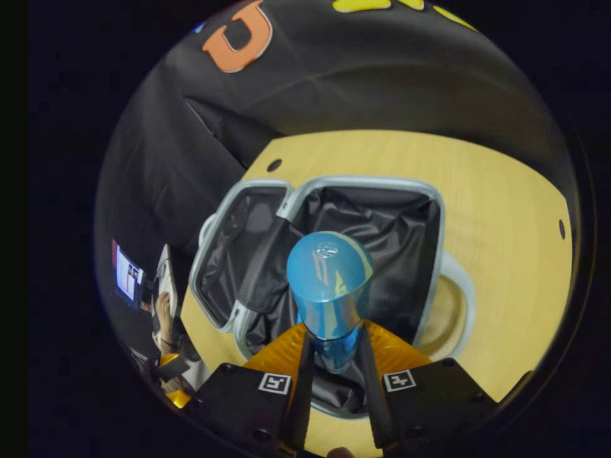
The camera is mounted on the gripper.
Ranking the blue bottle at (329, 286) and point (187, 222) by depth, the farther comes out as point (187, 222).
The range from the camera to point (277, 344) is 4.0 inches.
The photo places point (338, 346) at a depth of 3.8 inches.
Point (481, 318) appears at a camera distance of 6.2 inches.
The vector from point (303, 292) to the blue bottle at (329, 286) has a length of 0.4 inches.
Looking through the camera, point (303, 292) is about 3.0 inches away.
